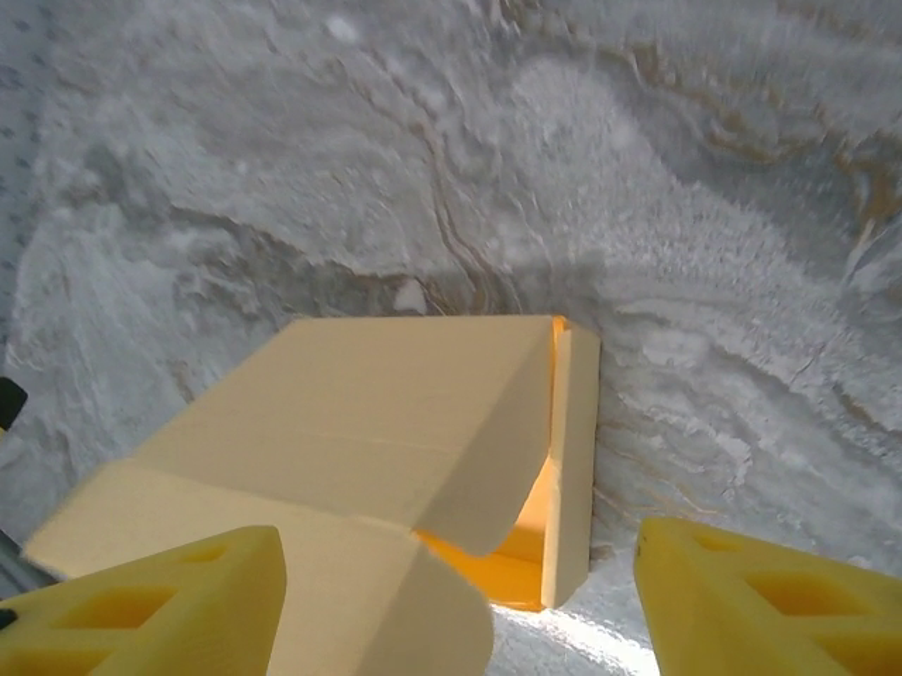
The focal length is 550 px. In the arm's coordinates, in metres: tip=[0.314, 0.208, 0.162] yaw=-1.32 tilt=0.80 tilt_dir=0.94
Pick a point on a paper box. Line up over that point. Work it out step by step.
Paper box: at (381, 423)
Where the gripper would land: (665, 468)
Gap right in the picture ≈ -0.066 m
Gap up in the picture ≈ 0.020 m
Picture right, in the arm's axes = (cos(yaw), sin(yaw)) = (cos(-1.32), sin(-1.32)) = (0.248, -0.969)
Picture up, in the arm's axes = (-sin(yaw), cos(yaw)) = (0.969, 0.248)
Move = gap right × picture right + gap up × picture up = -0.066 × (0.248, -0.969) + 0.020 × (0.969, 0.248) = (0.003, 0.069) m
Goal = tip + move = (0.314, 0.208) + (0.003, 0.069) = (0.317, 0.277) m
Distance to move = √(0.003² + 0.069²) = 0.069 m
Lined up before the move (within 0.02 m)? 0.069 ≥ 0.02, so no
